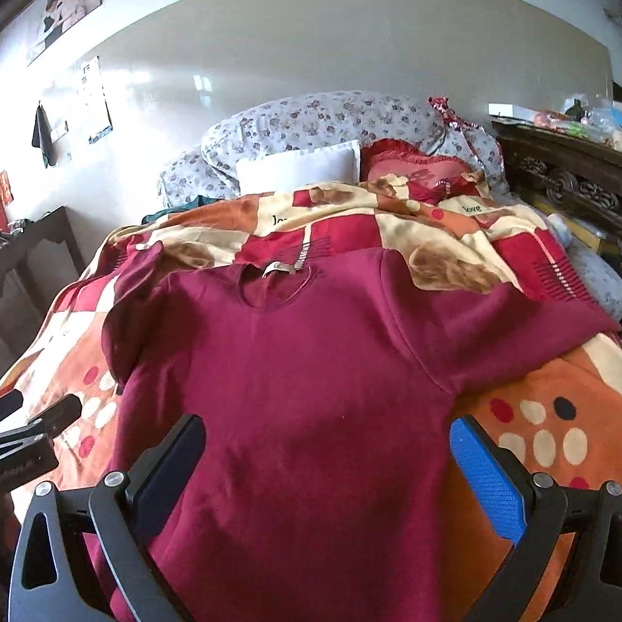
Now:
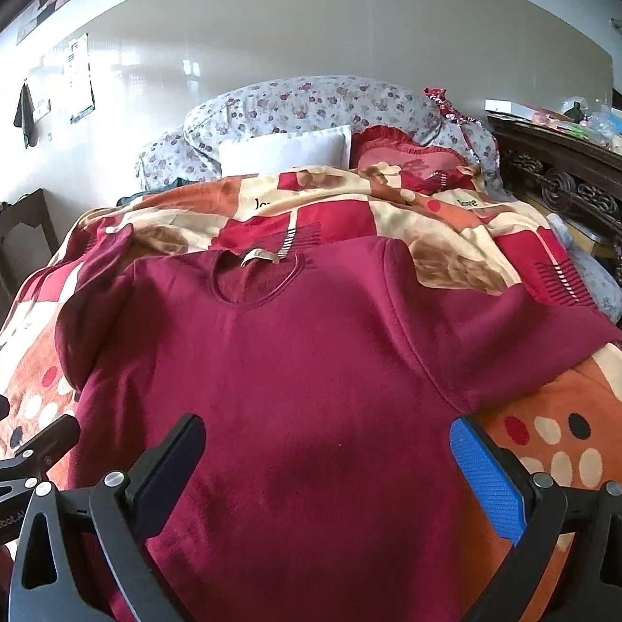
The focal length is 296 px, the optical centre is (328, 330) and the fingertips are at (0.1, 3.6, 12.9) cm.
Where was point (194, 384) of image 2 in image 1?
[225, 374]
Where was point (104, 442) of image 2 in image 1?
[145, 425]
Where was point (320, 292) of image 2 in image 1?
[330, 296]
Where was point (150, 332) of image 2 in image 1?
[186, 333]
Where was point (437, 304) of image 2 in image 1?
[428, 303]
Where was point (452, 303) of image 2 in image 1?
[442, 302]
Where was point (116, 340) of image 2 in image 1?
[156, 339]
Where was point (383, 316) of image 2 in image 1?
[381, 315]
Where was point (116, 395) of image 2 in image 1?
[158, 384]
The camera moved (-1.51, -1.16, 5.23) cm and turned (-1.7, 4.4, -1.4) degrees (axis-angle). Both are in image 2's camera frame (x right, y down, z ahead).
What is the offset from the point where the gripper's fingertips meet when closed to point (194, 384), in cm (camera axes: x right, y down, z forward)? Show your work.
In image 1: (225, 374)
Lens distortion: too large to triangulate
Depth ≈ 22.3 cm
Right of the camera ≈ -11.0 cm
Down from the camera ≈ 4.5 cm
From the fingertips = (right, down, depth) − fingertips = (-11.0, 4.5, 22.3) − (0.1, 3.6, 12.9) = (-11.1, 0.9, 9.4) cm
Would the fingertips close on that exact spot? no
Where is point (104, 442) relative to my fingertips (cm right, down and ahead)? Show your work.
In image 1: (145, 425)
Lens distortion: too large to triangulate
Depth ≈ 17.7 cm
Right of the camera ≈ -18.3 cm
Down from the camera ≈ 9.2 cm
From the fingertips = (right, down, depth) − fingertips = (-18.3, 9.2, 17.7) − (0.1, 3.6, 12.9) = (-18.4, 5.6, 4.8) cm
Would the fingertips close on that exact spot? no
